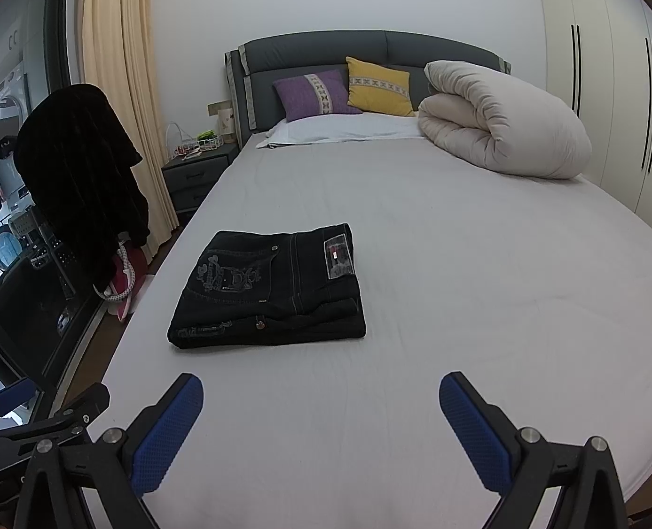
Depth estimate for the surface at column 396, row 299, please.
Answer: Roughly 15.5 inches from the viewpoint.
How far from the camera would you say the surface at column 274, row 472 is?
Answer: 8.2 inches.
Estimate the distance between the camera and the surface at column 428, row 54.
Answer: Around 61.1 inches.
